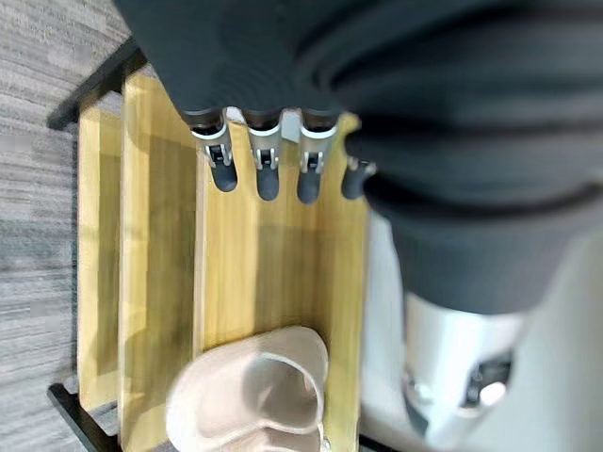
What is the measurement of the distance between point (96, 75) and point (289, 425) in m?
0.495

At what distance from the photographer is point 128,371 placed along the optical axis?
1.299 ft

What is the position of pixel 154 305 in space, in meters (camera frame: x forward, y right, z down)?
(0.418, -0.222, 0.089)

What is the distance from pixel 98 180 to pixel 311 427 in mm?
518

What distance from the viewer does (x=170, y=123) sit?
0.420 m

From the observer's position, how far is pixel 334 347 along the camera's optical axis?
423mm

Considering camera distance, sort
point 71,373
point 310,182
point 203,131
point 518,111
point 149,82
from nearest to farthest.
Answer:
point 518,111 < point 203,131 < point 310,182 < point 149,82 < point 71,373

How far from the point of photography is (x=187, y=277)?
455 millimetres

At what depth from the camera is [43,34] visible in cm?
49.2

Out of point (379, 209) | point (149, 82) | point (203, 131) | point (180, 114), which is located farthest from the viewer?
point (149, 82)

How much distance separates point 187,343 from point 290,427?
22.6 cm

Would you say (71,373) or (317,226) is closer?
(317,226)

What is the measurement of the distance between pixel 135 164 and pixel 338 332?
0.365m

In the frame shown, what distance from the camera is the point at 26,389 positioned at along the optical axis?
507mm

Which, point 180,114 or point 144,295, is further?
point 144,295

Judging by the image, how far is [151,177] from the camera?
406 millimetres

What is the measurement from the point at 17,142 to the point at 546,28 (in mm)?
700

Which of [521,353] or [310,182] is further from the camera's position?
[521,353]

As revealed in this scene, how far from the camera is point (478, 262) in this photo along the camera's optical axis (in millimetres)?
53

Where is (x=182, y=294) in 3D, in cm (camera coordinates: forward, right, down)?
(45.0, -19.5, 7.8)

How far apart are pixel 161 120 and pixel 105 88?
0.073 meters

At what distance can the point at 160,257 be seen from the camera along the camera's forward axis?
1.386 ft

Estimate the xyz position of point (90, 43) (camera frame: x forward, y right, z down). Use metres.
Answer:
(0.552, -0.421, -0.388)
